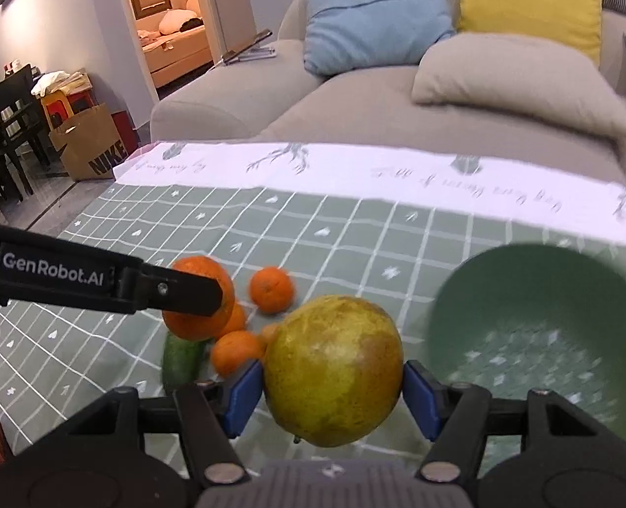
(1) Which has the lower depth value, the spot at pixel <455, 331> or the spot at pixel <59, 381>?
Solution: Comparing the spot at pixel <455, 331> with the spot at pixel <59, 381>, the nearer to the camera is the spot at pixel <455, 331>.
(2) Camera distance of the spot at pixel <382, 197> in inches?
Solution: Seen from the camera, the spot at pixel <382, 197> lies at a depth of 18.5 inches.
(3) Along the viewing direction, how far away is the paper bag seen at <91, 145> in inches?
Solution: Relative to the camera, the paper bag seen at <91, 145> sits at a depth of 64.9 inches.
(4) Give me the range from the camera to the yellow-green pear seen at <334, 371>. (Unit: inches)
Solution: From the look of it, the yellow-green pear seen at <334, 371> is 4.6 inches from the camera.
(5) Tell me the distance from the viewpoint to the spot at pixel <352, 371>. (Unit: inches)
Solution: From the viewpoint of this photo, the spot at pixel <352, 371> is 4.6 inches away.
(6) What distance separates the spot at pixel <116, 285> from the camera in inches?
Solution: Looking through the camera, the spot at pixel <116, 285> is about 4.0 inches away.
